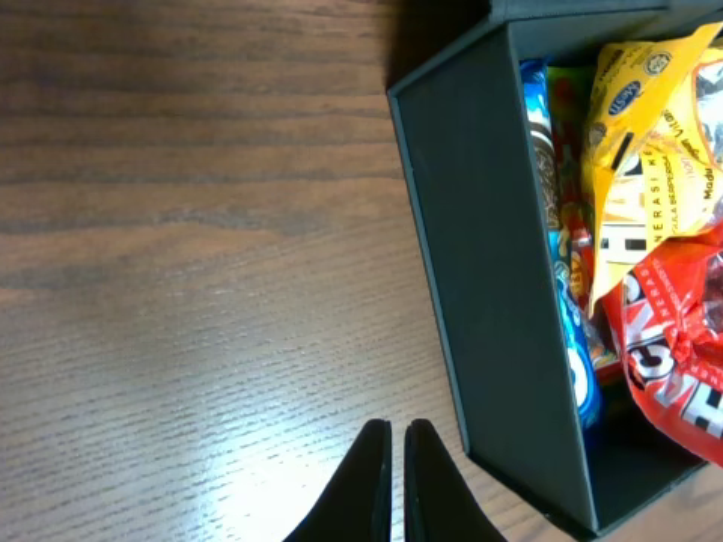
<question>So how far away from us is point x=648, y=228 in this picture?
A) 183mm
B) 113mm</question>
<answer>A</answer>
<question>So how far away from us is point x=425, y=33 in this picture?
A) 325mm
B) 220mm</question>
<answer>B</answer>
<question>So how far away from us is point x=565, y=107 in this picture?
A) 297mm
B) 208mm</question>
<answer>B</answer>
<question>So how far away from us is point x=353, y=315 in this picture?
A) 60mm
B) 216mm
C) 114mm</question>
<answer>B</answer>
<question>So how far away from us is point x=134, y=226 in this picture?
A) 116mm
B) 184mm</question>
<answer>B</answer>
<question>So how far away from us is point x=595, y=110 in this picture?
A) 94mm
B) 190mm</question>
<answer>B</answer>
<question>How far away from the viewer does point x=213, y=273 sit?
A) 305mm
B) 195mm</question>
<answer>B</answer>
